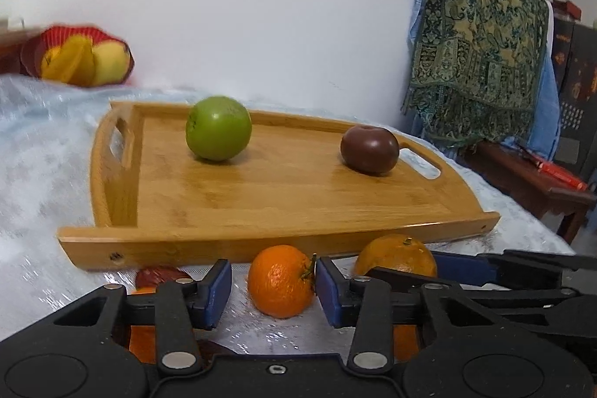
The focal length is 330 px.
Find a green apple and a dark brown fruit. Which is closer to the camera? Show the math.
Green apple: at (218, 128), depth ≈ 27.0 cm
Dark brown fruit: at (370, 150), depth ≈ 33.4 cm
Compare the depths: 27.0 < 33.4
Answer: green apple
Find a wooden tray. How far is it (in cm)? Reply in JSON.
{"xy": [278, 196], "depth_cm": 26.8}
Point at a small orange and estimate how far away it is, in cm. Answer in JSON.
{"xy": [281, 281], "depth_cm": 14.8}
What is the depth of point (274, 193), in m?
0.27
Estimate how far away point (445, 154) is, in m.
0.80
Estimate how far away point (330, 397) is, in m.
0.05
